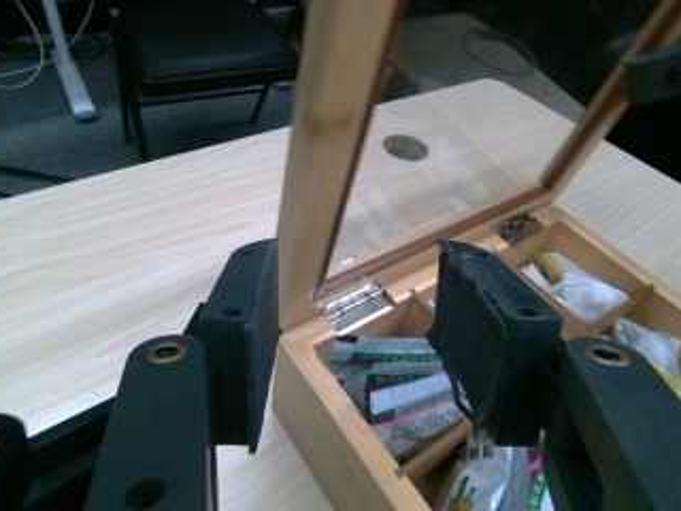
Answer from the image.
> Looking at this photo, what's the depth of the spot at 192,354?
The camera is 7.0 centimeters from the spot at 192,354.
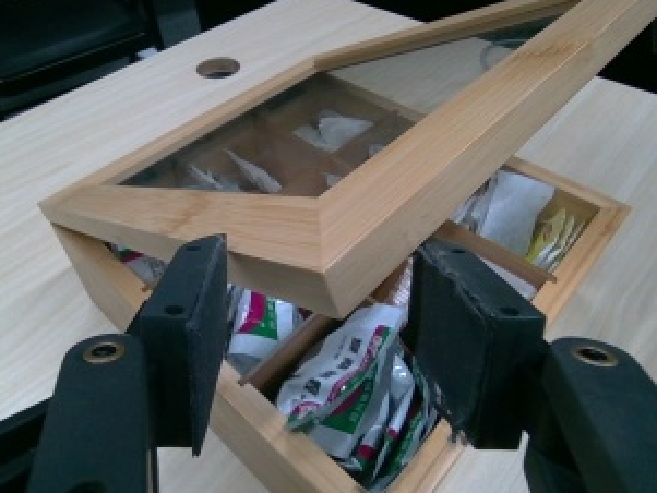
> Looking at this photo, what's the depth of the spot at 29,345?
The camera is 27.8 centimeters from the spot at 29,345.
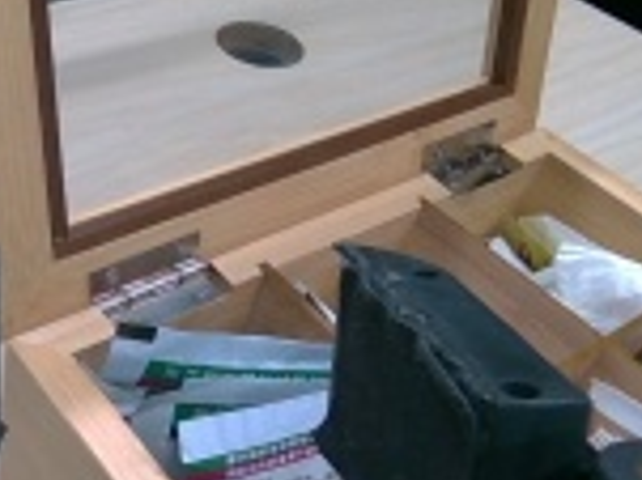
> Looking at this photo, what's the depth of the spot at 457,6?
The camera is 32.7 centimeters from the spot at 457,6.
